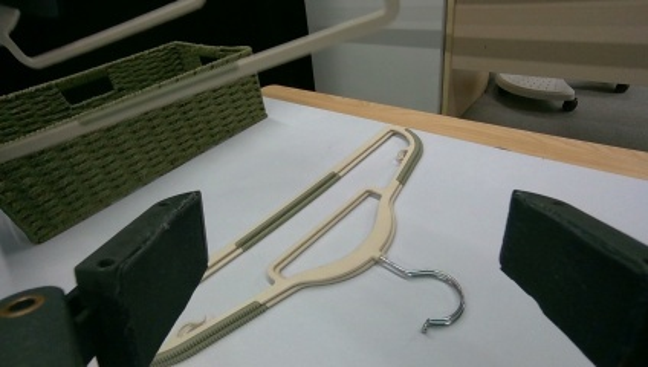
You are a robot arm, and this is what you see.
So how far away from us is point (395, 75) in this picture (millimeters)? I'd estimate 1611mm.
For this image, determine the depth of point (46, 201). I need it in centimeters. The camera is 38.7cm from point (46, 201).
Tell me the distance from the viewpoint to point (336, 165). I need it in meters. I'd say 0.431m.
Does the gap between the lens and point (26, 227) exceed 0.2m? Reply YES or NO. YES
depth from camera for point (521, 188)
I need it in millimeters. I'd estimate 348mm.
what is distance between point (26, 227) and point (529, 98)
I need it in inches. About 82.1in apart.
